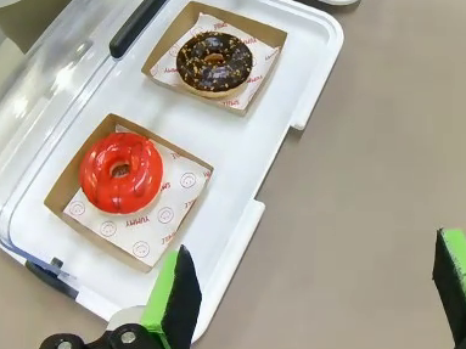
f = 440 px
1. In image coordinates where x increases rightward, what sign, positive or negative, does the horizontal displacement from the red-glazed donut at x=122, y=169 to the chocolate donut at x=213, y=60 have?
positive
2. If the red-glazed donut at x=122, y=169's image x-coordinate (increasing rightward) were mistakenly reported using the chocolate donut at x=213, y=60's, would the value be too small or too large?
too large
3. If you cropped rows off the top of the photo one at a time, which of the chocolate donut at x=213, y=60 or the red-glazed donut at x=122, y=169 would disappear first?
the chocolate donut
